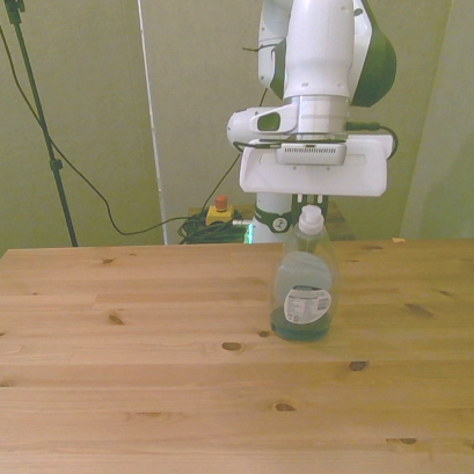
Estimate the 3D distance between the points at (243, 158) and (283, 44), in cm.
15.9
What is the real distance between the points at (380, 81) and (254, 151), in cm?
20.6
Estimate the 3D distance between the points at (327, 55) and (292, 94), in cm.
6.0
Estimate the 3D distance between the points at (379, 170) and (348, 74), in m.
0.13
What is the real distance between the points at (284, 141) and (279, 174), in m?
0.04
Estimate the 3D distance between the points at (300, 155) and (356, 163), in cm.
7.4
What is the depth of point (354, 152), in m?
0.60
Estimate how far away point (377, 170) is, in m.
0.59
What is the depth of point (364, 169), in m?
0.60
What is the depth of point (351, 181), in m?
0.61
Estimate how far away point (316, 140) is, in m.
0.59
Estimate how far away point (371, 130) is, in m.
0.60
